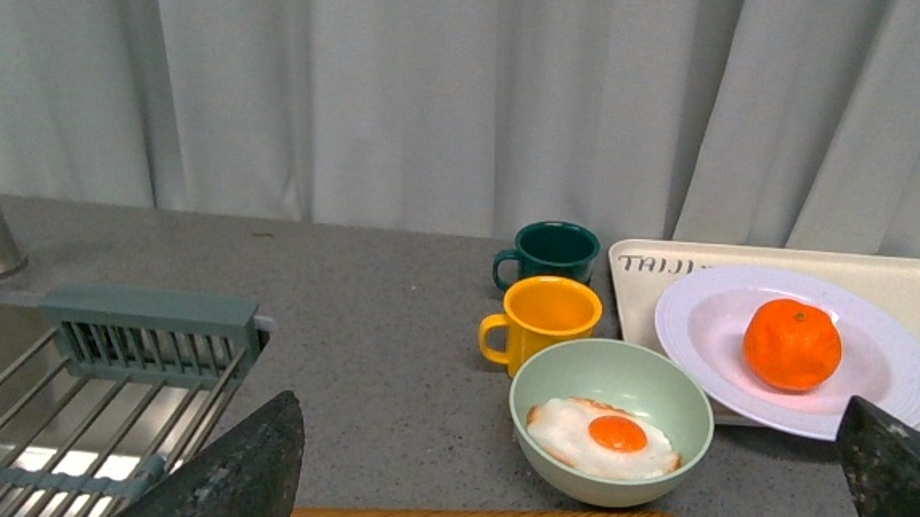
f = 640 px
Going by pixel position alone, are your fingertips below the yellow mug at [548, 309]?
yes
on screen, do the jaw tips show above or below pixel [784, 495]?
above
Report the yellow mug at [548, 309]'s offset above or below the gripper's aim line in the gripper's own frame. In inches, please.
8.0 in down
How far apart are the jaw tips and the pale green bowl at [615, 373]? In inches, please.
15.0 in
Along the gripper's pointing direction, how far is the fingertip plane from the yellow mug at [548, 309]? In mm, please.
370 mm
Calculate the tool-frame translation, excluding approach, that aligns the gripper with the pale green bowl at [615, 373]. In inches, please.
2.8 in to the right; 8.6 in down
